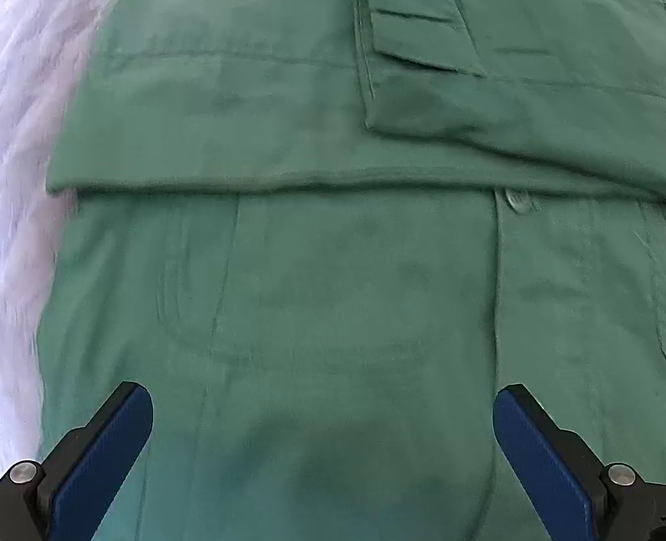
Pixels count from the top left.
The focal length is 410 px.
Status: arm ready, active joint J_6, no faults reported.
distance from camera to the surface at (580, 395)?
0.162 m
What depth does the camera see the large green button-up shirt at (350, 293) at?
0.177 m
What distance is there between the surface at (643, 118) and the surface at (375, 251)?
0.179 m
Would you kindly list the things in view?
A green garment, a pale fluffy surface, and two gripper fingers.
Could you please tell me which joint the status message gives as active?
J_6
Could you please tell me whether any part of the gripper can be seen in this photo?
Yes, both fingers are visible.
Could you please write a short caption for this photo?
A robot gripper is poised over a folded green garment lying on a pale, fluffy surface.
